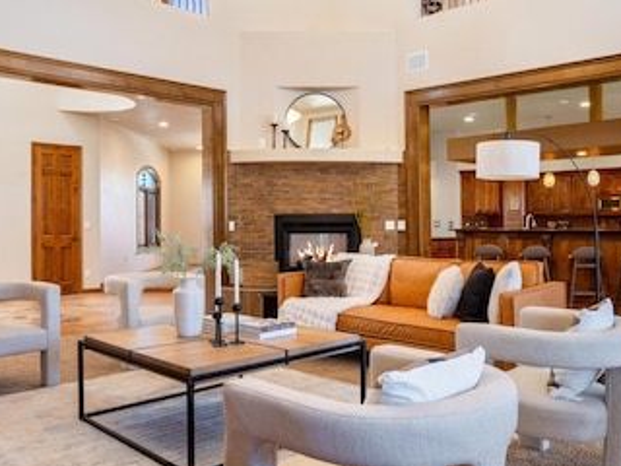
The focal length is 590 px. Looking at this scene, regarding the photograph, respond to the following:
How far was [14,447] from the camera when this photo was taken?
3263mm

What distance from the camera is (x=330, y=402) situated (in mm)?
1519

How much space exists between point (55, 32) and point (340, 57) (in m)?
3.34

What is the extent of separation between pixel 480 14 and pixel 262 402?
6427 mm

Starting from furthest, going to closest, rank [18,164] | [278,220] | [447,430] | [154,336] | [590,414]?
1. [18,164]
2. [278,220]
3. [154,336]
4. [590,414]
5. [447,430]

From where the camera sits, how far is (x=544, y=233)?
27.5ft

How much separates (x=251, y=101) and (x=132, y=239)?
4.83 metres

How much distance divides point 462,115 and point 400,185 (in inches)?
156

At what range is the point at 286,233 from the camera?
24.8 feet

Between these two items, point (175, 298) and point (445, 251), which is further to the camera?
point (445, 251)

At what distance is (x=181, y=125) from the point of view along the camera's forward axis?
10234 mm

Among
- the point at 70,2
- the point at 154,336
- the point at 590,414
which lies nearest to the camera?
the point at 590,414

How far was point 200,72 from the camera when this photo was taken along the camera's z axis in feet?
24.4

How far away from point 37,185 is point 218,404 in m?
6.86

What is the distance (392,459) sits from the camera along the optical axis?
141cm

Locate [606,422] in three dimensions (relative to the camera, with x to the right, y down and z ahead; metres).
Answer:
(1.26, 0.80, 2.46)

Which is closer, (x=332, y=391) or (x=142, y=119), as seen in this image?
(x=332, y=391)

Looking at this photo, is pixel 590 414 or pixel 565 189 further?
pixel 565 189

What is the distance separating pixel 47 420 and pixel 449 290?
2.93 meters

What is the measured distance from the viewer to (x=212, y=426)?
11.7 feet

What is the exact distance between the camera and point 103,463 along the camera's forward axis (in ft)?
9.99

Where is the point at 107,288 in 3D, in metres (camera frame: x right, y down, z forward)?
(-1.82, 0.50, 5.43)

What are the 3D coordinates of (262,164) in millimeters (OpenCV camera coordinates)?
(-591, -878, 7539)
